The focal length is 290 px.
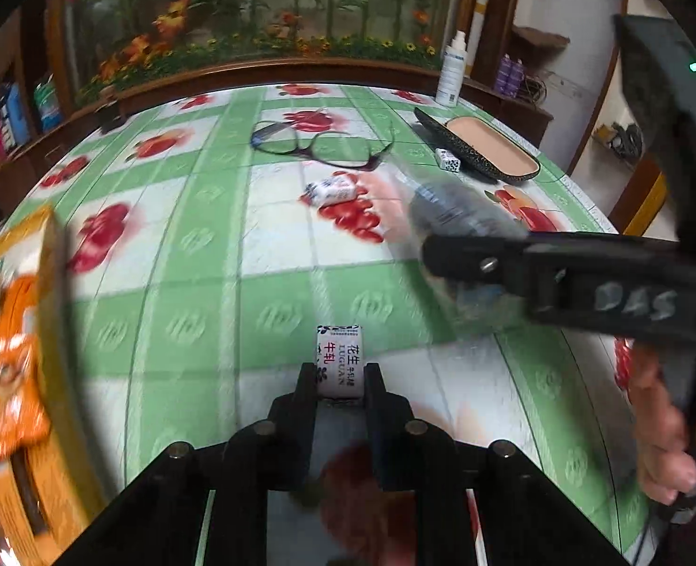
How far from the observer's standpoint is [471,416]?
122 millimetres

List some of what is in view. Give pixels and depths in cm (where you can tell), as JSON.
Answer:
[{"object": "white candy", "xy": [339, 363], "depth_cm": 11.6}, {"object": "yellow box", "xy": [46, 356]}]

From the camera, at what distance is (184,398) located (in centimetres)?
11.2

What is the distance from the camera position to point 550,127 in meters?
1.17

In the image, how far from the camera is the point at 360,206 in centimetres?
21.4

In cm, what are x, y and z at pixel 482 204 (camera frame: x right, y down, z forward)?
(6.3, -3.8, 12.3)

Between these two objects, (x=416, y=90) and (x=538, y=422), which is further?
(x=416, y=90)

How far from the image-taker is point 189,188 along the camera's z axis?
0.715ft

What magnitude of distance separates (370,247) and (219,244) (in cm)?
9.9

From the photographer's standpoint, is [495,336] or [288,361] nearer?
[288,361]

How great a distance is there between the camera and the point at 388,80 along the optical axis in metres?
1.03

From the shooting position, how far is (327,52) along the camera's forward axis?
0.94 meters

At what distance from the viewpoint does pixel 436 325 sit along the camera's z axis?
0.15 meters

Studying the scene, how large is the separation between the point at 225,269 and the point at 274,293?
3.7cm

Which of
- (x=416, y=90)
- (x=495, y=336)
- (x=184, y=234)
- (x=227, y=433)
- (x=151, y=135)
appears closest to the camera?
(x=227, y=433)

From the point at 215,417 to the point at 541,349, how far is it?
0.19 meters

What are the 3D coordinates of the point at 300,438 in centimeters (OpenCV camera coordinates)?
(-1.3, 4.3, 7.1)

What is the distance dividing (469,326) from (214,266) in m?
0.16
